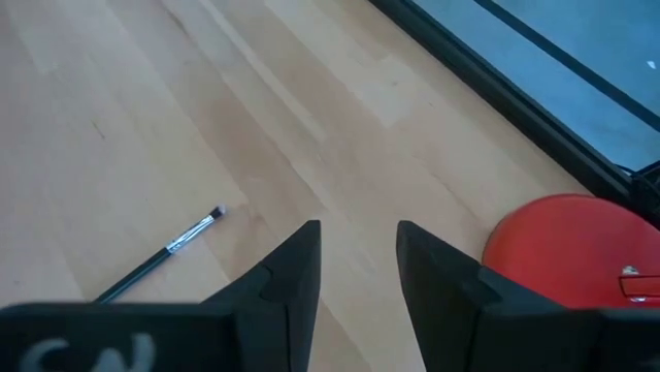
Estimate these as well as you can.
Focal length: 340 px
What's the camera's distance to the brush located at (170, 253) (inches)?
approx. 10.4 in
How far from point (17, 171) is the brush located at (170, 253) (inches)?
approx. 6.5 in
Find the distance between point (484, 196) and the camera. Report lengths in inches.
approx. 11.5 in
